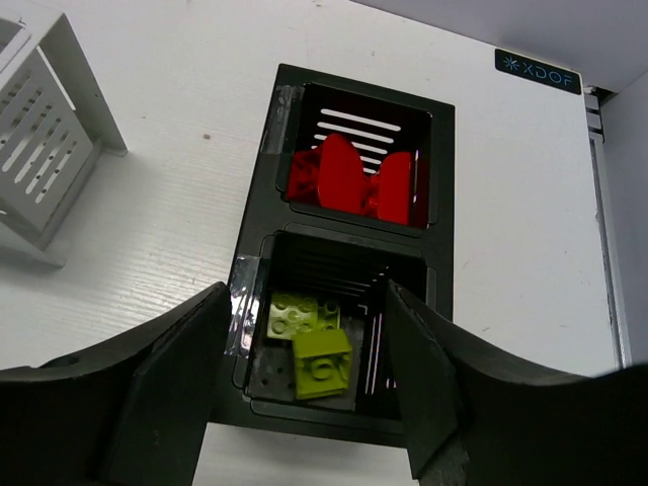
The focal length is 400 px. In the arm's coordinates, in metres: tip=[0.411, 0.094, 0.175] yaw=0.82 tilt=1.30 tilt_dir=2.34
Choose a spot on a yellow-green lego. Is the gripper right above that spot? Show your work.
Yellow-green lego: at (322, 351)
Where the gripper would land: (281, 347)
Gap right in the picture ≈ 0.023 m
Gap up in the picture ≈ -0.006 m
Picture right, in the arm's axes = (cos(yaw), sin(yaw)) = (cos(0.82), sin(0.82)) = (0.682, 0.731)
Picture up, in the arm's axes = (-sin(yaw), cos(yaw)) = (-0.731, 0.682)
Move = gap right × picture right + gap up × picture up = 0.023 × (0.682, 0.731) + (-0.006) × (-0.731, 0.682) = (0.020, 0.013) m
Goal = tip + move = (0.411, 0.094) + (0.020, 0.013) = (0.431, 0.107) m
Length of the move = √(0.020² + 0.013²) = 0.024 m
Lined up (within 0.02 m)? 0.024 ≥ 0.02, so no
